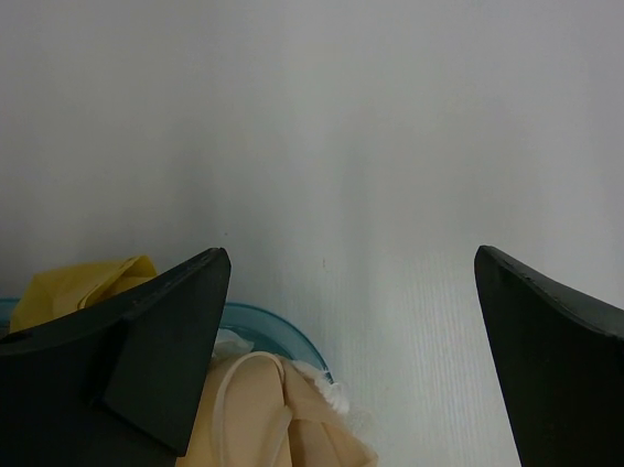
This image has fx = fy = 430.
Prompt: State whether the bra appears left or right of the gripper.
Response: left

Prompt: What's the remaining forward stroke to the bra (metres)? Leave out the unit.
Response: 0.033

